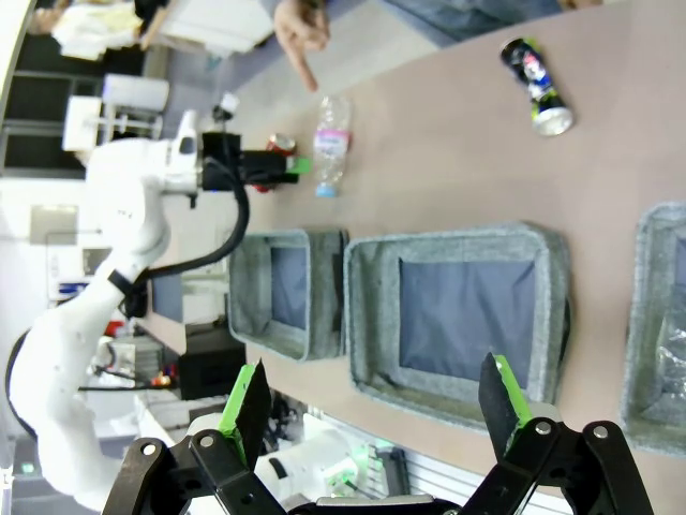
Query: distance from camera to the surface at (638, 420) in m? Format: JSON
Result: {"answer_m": 0.285}
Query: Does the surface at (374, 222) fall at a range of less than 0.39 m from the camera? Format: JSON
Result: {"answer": false}
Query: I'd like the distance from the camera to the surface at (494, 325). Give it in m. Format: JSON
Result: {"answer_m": 0.458}
